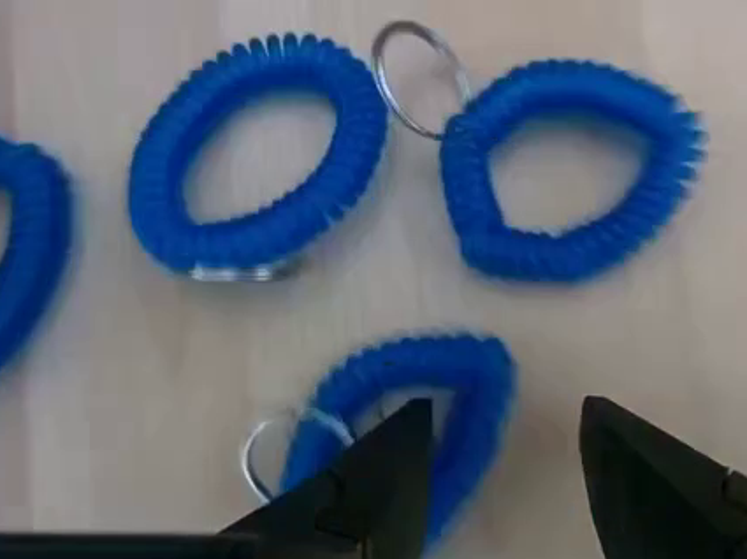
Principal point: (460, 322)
1. quick one: x, y, z of the blue coil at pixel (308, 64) from the camera in millimetres? axes x forward, y left, z up.
(112, 30, 51)
2. Give me the signed offset of the blue coiled keychain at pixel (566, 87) from the camera along each of the axes x forward, y left, z up, in millimetres.
(110, -21, 46)
